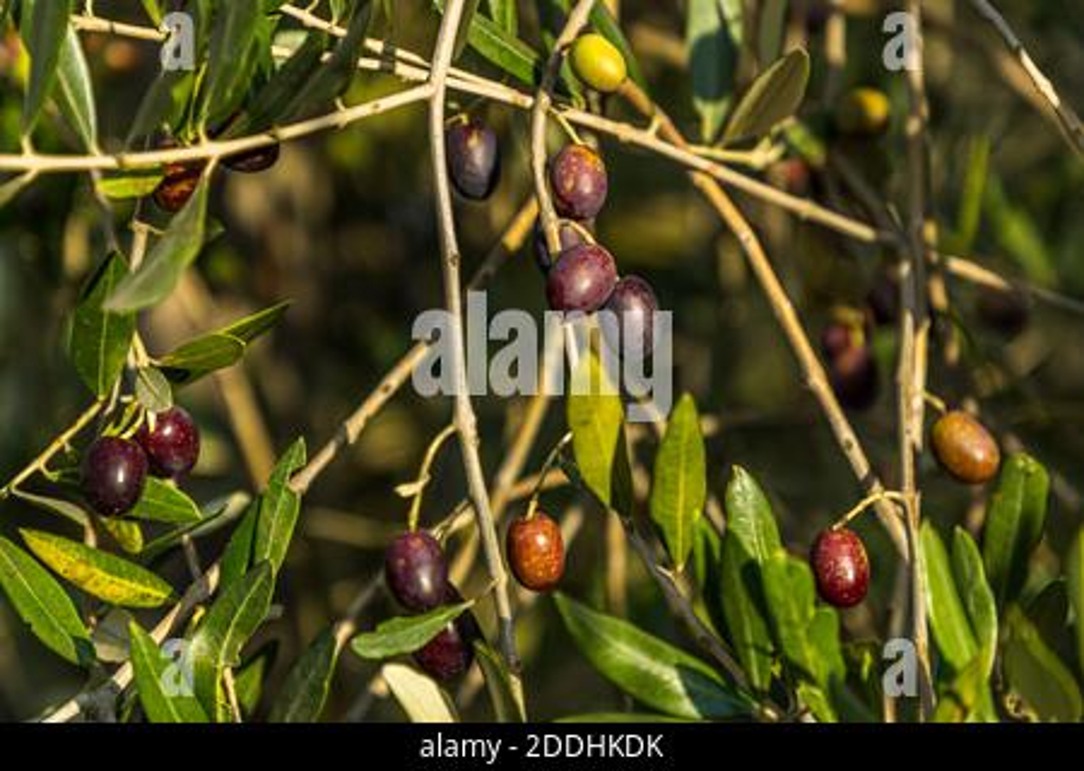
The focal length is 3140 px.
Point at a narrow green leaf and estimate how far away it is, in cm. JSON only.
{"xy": [649, 666], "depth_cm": 81.2}
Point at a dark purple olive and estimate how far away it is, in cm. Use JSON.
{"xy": [629, 319], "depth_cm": 77.3}
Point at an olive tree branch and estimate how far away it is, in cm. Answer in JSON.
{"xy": [786, 319], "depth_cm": 87.5}
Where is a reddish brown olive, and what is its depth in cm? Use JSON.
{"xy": [841, 567], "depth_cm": 78.4}
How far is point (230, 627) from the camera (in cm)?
77.3
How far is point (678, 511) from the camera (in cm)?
79.9
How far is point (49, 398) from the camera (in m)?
1.17
